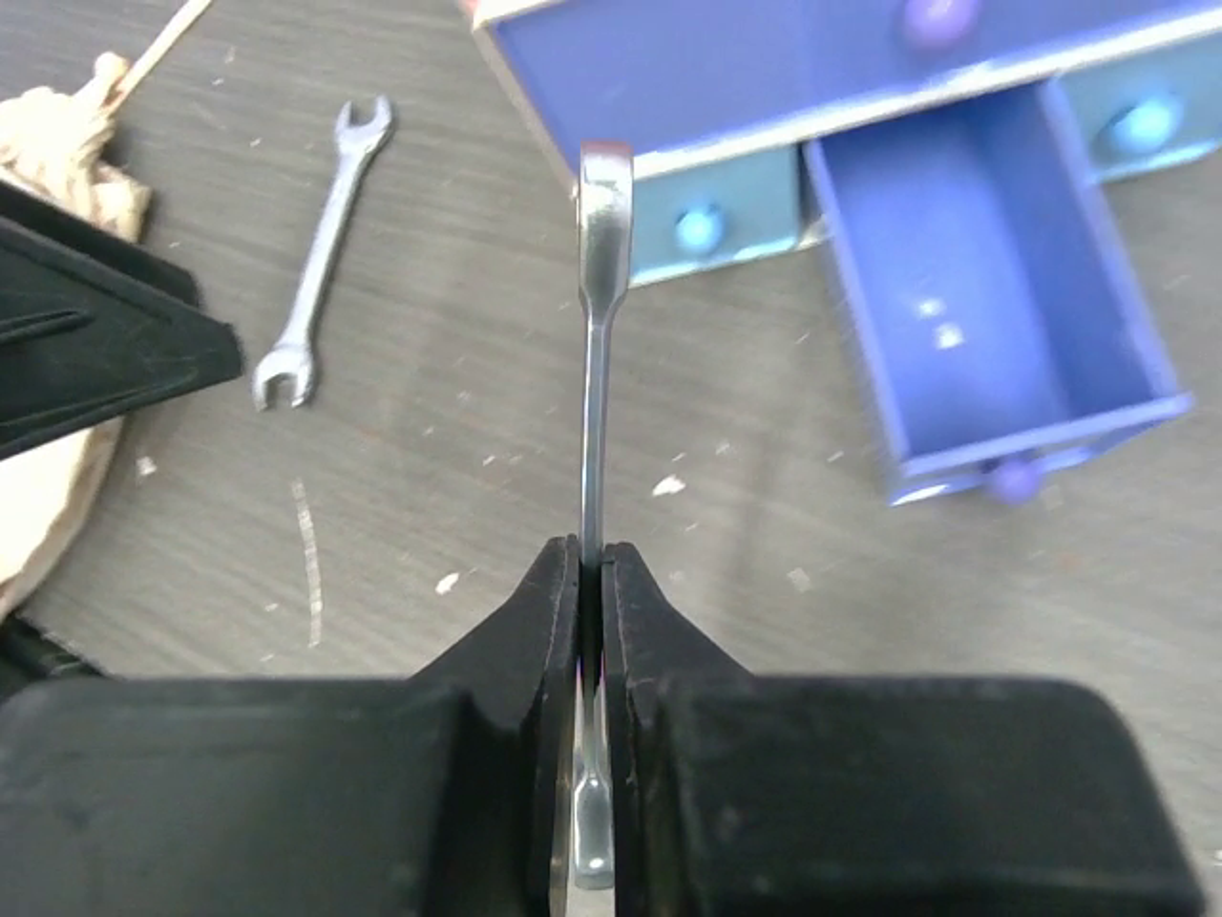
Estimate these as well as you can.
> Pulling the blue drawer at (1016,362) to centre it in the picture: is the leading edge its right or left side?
Left
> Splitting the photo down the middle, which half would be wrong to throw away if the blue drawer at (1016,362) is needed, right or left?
Right
